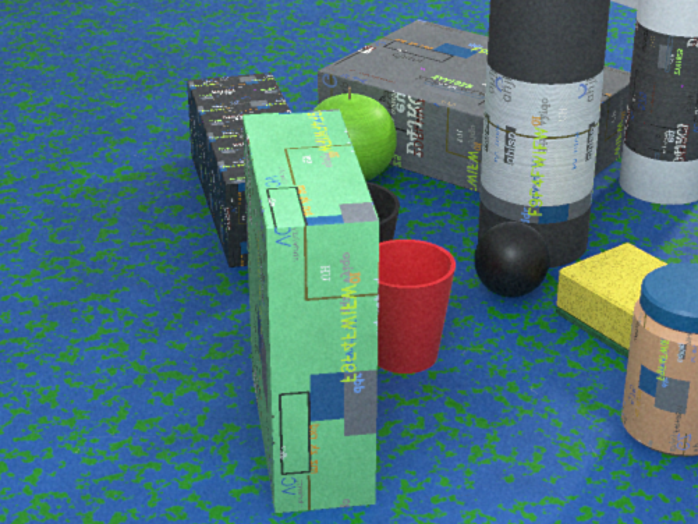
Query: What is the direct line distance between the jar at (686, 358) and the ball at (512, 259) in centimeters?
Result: 20.8
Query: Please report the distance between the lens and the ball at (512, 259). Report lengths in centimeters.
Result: 108.5
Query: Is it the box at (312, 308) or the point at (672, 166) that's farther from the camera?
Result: point at (672, 166)
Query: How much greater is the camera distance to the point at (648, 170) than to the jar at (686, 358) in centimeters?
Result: 33.9
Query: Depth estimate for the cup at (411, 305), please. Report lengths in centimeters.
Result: 99.4
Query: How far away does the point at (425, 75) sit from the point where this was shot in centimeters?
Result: 131.3
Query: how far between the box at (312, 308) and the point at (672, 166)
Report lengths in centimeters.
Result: 51.0
